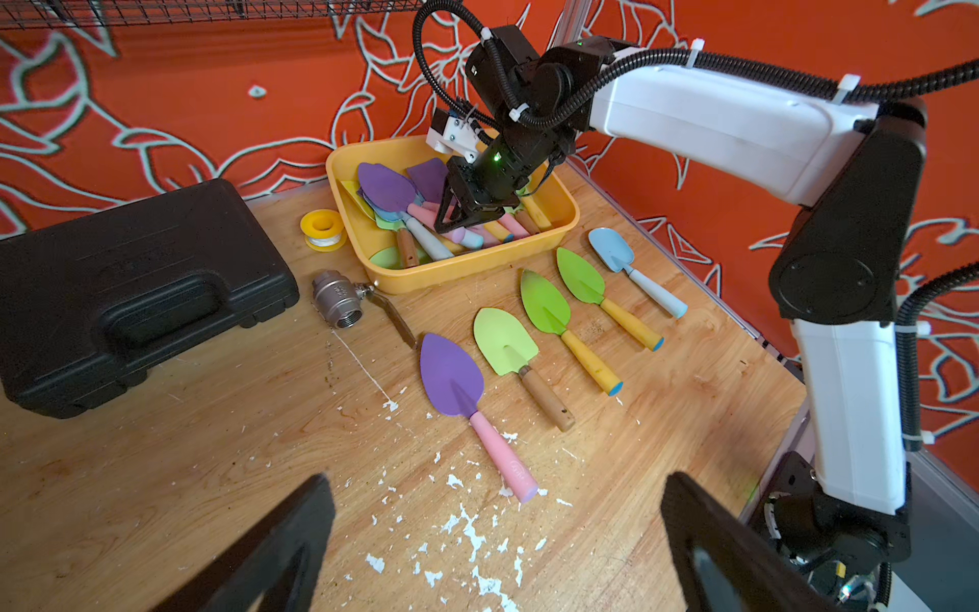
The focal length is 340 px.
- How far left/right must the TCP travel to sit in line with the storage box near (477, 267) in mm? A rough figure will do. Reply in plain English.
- The left-right offset of the storage box near (477, 267) with respect to the end effector is 26 mm left.
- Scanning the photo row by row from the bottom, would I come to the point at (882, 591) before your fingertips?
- Yes.
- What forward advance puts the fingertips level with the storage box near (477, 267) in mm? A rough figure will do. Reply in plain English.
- Looking down the gripper's axis, the fingertips are behind the storage box near (477, 267) by 397 mm.
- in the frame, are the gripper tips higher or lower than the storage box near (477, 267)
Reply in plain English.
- In the frame, the gripper tips appear lower than the storage box near (477, 267).
